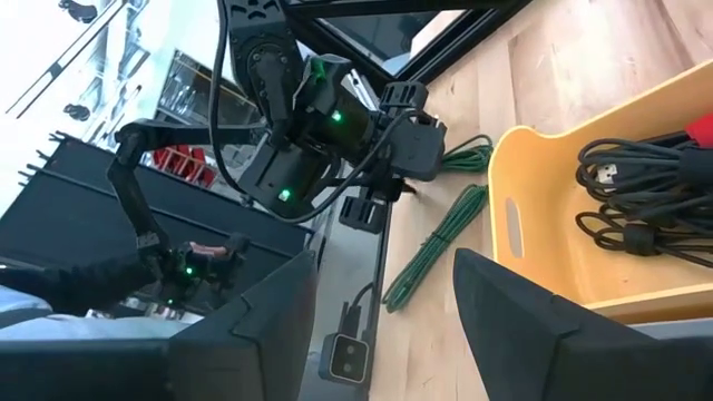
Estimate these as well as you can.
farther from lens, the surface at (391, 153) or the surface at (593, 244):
surface at (391, 153)
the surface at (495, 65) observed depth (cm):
45.1
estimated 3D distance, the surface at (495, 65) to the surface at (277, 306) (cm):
47.0
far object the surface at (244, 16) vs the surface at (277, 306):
surface at (244, 16)
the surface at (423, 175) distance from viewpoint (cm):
35.1
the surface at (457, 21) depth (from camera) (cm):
53.7
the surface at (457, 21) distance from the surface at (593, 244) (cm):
41.5
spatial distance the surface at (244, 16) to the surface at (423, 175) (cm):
20.8
